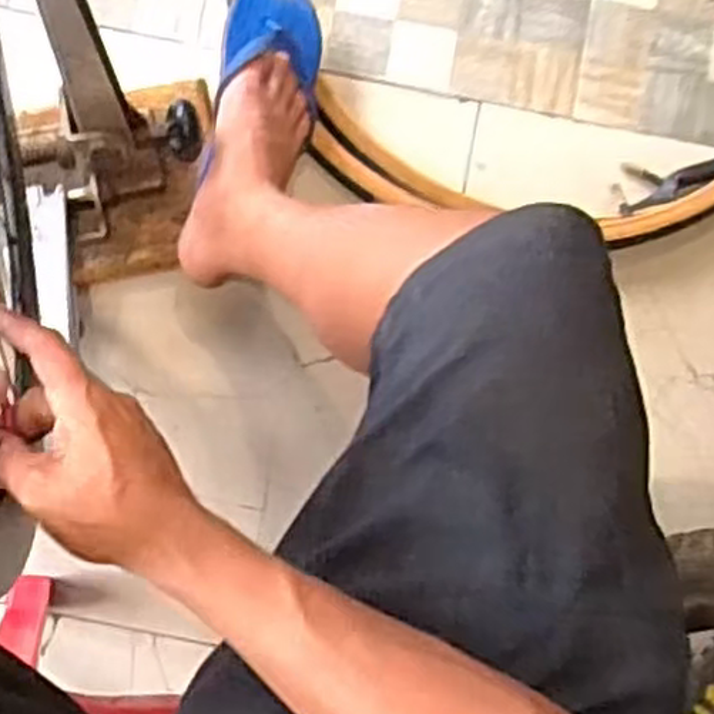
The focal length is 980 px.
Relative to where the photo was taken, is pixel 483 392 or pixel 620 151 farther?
pixel 620 151

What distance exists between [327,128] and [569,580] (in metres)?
0.64

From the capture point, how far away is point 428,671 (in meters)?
0.41

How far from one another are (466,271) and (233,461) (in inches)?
19.85

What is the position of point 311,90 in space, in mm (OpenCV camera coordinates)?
(-48, -268, 989)

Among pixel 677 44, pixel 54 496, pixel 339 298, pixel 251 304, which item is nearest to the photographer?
pixel 54 496

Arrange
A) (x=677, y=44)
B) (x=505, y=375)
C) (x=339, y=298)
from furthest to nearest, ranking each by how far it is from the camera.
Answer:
(x=677, y=44), (x=339, y=298), (x=505, y=375)

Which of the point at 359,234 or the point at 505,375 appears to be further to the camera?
the point at 359,234

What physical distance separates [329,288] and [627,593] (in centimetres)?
28.4

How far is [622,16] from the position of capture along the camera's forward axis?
43.23 inches

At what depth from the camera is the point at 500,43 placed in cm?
107.6

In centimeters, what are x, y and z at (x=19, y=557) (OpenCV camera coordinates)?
(-17.5, 10.5, 48.8)

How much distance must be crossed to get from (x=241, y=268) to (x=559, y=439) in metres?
0.42

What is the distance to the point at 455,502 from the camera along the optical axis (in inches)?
19.38

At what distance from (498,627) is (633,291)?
650 millimetres

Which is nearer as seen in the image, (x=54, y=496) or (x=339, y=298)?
(x=54, y=496)

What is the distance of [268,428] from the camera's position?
3.299ft

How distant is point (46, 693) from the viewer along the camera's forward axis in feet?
1.75

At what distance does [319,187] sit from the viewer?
101.1 centimetres

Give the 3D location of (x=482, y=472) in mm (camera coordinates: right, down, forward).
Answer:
(58, 56, 490)

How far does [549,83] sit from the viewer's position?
1.08 m

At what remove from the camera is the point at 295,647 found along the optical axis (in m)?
0.43

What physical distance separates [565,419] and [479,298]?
7.5 centimetres
